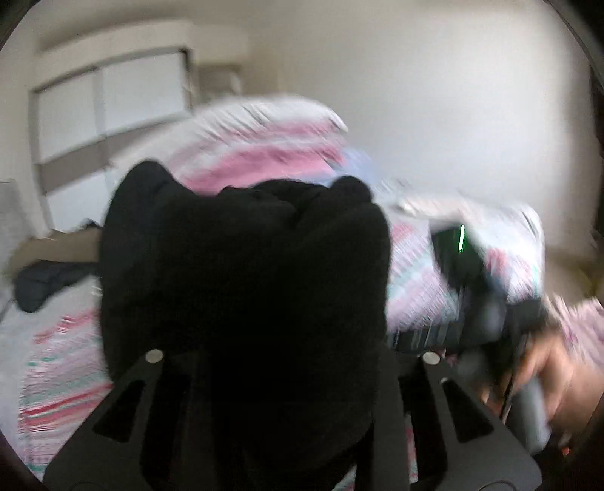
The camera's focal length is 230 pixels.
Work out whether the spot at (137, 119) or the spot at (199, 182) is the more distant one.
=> The spot at (137, 119).
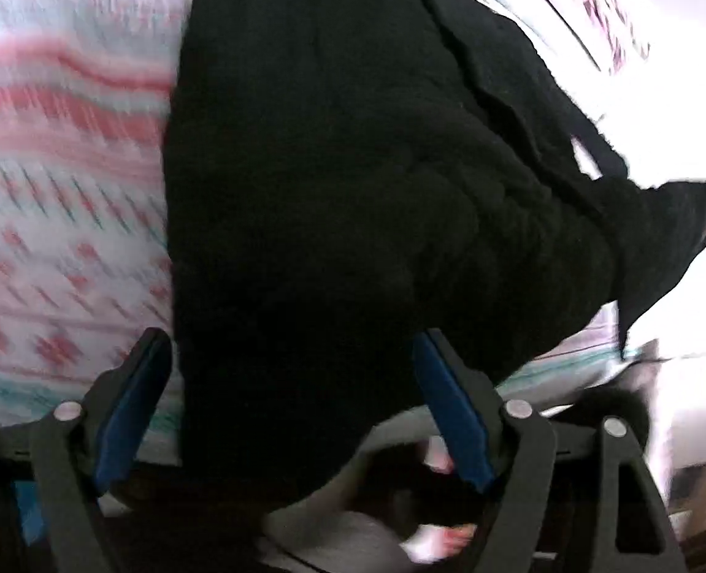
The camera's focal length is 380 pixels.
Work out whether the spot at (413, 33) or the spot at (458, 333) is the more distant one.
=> The spot at (413, 33).
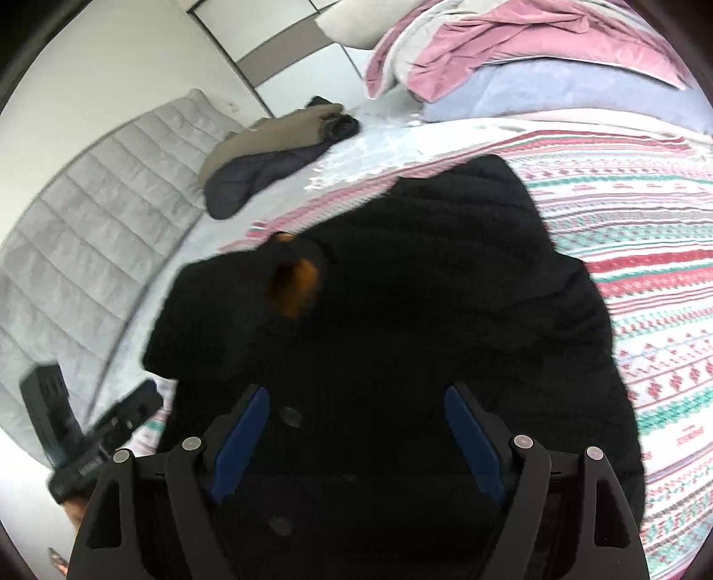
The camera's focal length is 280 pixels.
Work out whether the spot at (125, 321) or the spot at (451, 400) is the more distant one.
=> The spot at (125, 321).
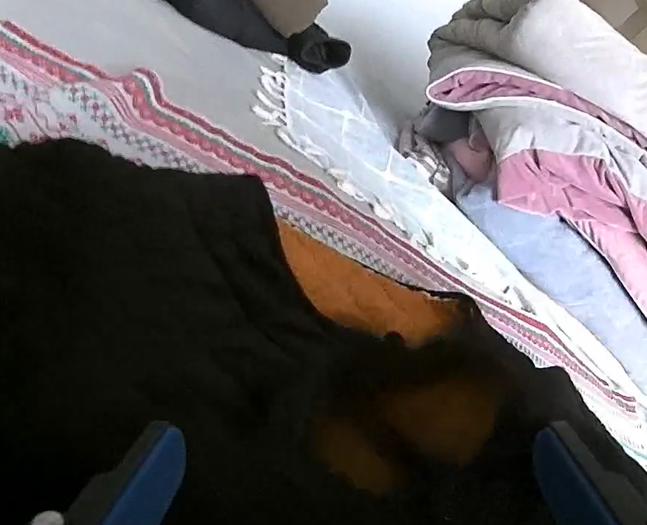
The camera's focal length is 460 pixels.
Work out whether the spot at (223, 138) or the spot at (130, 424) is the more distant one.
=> The spot at (223, 138).
